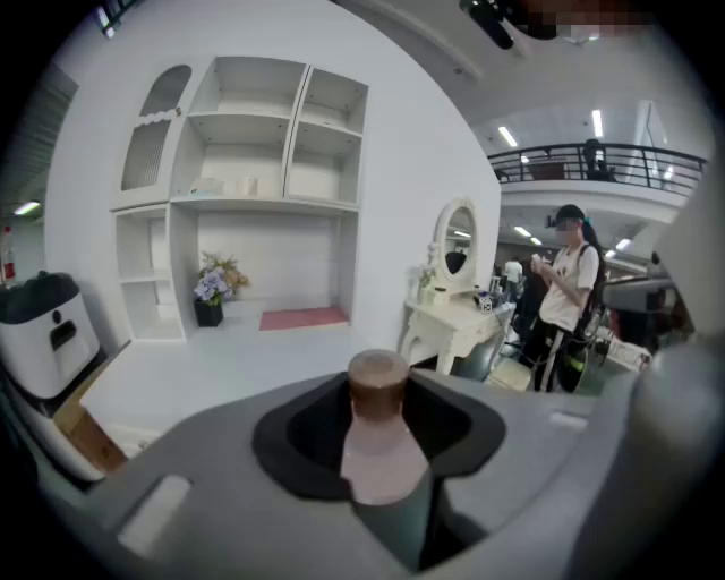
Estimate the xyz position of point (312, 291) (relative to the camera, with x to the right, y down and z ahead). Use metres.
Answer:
(-0.282, 0.013, 0.874)

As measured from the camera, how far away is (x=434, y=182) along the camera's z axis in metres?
1.047

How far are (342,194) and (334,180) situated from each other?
107 mm

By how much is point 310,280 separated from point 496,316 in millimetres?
1251

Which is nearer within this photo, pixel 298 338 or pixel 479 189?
pixel 298 338

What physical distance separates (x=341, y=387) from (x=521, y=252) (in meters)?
5.853

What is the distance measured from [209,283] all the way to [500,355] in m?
2.719

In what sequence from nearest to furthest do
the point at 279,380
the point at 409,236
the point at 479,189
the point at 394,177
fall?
the point at 279,380 → the point at 394,177 → the point at 409,236 → the point at 479,189

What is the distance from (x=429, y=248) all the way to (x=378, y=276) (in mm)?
462

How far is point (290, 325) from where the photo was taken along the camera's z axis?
678 mm

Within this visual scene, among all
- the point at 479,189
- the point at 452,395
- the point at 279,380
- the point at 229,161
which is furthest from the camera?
the point at 479,189

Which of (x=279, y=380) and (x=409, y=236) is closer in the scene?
(x=279, y=380)

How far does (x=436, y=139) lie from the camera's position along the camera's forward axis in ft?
3.153

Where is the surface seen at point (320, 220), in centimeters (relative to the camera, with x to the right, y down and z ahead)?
(-22.6, -34.1, 79.6)

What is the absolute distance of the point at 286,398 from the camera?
0.068 m

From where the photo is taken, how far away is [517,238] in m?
3.752

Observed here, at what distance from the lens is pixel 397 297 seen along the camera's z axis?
45.12 inches

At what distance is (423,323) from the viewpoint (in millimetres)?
1060

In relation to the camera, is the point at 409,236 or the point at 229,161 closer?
the point at 229,161

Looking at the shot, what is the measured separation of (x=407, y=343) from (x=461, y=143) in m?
1.731

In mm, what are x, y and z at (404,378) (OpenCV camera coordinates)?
(23, 52, 92)

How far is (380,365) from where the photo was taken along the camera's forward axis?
3.88 inches

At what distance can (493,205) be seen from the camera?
4.877 feet
